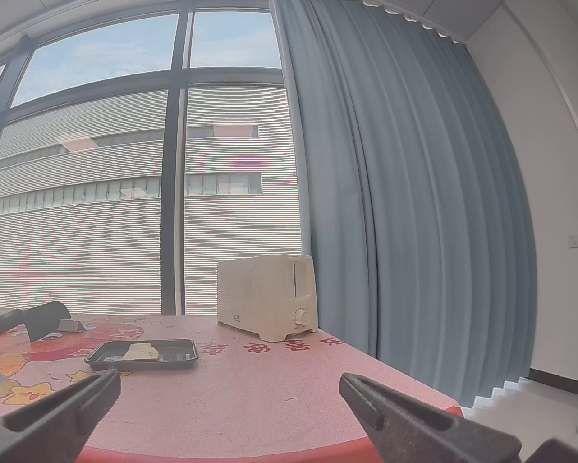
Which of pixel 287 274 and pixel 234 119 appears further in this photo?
pixel 234 119

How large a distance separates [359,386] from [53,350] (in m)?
0.45

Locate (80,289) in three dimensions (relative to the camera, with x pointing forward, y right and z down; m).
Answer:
(0.828, -1.003, 0.263)

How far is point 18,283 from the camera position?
2.364ft

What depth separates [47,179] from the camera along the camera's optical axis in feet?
2.84

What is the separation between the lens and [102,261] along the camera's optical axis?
882mm

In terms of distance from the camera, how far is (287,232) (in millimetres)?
1109

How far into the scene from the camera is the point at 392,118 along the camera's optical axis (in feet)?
3.88

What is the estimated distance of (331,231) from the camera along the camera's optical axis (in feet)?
3.02

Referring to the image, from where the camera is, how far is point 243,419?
0.16 m

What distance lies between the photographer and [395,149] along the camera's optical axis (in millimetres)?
1149

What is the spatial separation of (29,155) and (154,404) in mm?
1710

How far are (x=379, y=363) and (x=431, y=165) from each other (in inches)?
48.30

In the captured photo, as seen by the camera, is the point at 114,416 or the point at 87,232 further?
the point at 87,232

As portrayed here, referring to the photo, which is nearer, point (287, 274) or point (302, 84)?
point (287, 274)

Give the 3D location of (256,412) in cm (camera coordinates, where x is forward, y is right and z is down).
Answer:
(17.6, -2.2, 16.4)

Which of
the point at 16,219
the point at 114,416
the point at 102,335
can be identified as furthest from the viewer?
the point at 16,219

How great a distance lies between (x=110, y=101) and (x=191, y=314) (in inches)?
51.37

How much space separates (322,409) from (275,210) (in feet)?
3.19

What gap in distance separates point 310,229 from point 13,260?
1.62 metres

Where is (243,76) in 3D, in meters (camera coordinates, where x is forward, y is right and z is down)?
(1.209, -0.214, -0.885)

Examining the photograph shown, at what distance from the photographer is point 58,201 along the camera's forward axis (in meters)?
0.87

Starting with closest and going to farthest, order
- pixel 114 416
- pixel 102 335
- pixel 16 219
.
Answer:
pixel 114 416
pixel 102 335
pixel 16 219
